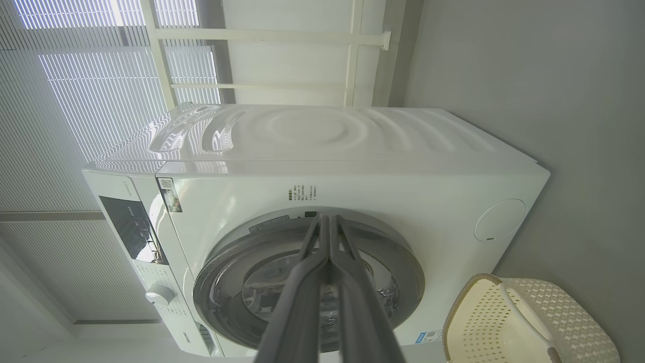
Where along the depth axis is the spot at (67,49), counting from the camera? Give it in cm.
Its depth is about 110.2 cm.

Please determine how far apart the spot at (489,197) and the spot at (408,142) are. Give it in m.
It comes to 0.192 m.

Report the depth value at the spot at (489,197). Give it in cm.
I'd estimate 45.6 cm.

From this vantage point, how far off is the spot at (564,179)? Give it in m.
Close to 0.435 m.

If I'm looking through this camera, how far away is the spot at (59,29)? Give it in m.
It's about 1.062 m away.

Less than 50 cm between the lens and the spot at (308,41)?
No.

